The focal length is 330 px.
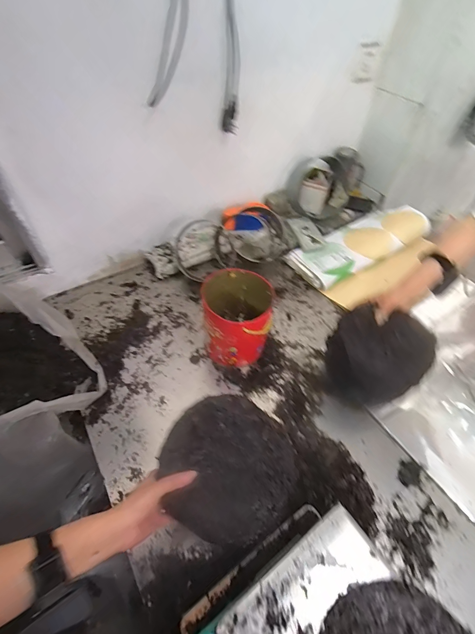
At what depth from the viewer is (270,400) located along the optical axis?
781 mm

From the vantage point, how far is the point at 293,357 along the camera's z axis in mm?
869

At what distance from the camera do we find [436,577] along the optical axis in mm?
584

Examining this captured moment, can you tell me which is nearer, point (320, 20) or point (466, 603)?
point (466, 603)

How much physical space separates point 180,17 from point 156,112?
0.636 ft

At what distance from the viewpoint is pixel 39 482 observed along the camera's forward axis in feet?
2.09

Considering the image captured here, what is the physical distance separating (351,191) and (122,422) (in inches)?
43.61

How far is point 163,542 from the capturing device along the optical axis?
23.93 inches

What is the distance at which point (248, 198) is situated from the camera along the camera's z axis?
3.687ft

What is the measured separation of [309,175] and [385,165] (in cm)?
27.4

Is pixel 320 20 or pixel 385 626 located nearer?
pixel 385 626

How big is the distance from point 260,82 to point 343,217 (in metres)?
0.50

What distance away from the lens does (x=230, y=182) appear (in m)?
1.04

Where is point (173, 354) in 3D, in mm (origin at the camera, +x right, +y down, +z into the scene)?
(-163, 96, 849)

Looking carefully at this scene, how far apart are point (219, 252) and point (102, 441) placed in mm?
622

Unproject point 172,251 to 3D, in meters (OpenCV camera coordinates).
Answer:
(-0.206, -0.206, 1.040)

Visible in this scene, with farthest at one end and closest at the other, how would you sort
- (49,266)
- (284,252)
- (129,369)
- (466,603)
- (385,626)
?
1. (284,252)
2. (49,266)
3. (129,369)
4. (466,603)
5. (385,626)

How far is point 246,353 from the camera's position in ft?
2.67

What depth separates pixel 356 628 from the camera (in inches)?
15.62

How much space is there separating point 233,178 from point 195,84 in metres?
0.29

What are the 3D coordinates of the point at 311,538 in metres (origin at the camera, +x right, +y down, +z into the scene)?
(0.107, 0.319, 0.476)

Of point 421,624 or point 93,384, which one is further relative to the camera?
point 93,384

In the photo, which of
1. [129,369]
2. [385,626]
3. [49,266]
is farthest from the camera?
[49,266]
